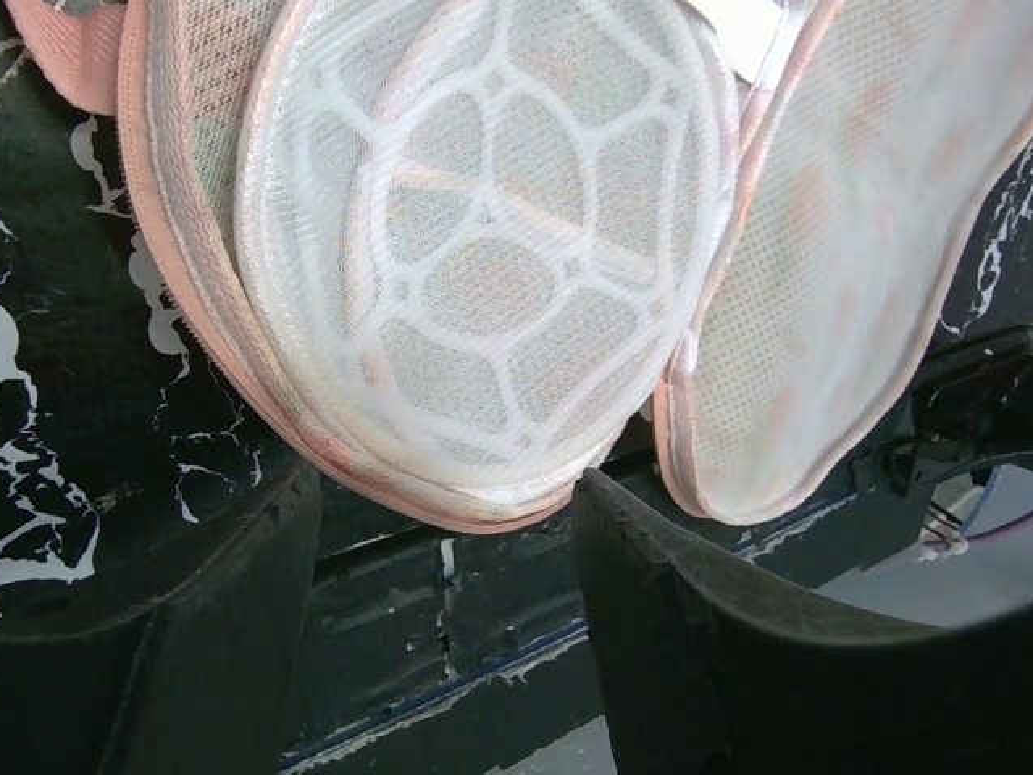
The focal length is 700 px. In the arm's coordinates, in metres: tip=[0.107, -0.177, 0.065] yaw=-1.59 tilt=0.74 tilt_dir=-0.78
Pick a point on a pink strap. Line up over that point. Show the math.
Pink strap: at (70, 41)
Spot straight below the gripper: (400, 444)
Gap right in the image ≈ -0.053 m
Gap up in the image ≈ 0.086 m
Image right, in the arm's axes = (cos(yaw), sin(yaw)) = (cos(-1.59), sin(-1.59)) = (-0.019, -1.000)
Image up, in the arm's axes = (-sin(yaw), cos(yaw)) = (1.000, -0.019)
Move = gap right × image right + gap up × image up = -0.053 × (-0.019, -1.000) + 0.086 × (1.000, -0.019) = (0.087, 0.051) m
New position = tip + move = (0.107, -0.177) + (0.087, 0.051) = (0.194, -0.126) m
Length of the move = √(0.087² + 0.051²) = 0.101 m
Lined up already (within 0.02 m)? 0.101 ≥ 0.02, so no
